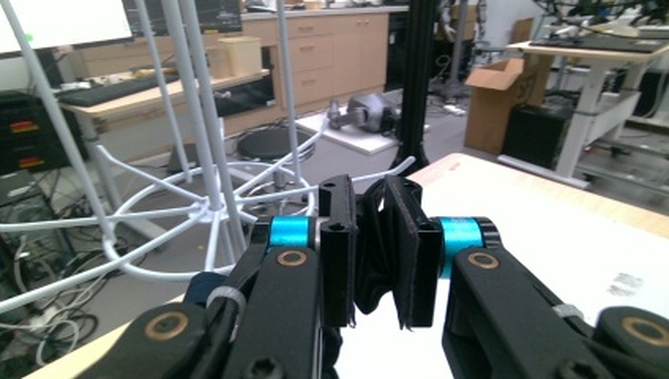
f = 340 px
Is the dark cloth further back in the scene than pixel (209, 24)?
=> no
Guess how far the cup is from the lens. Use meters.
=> I don't see any cup in this image.
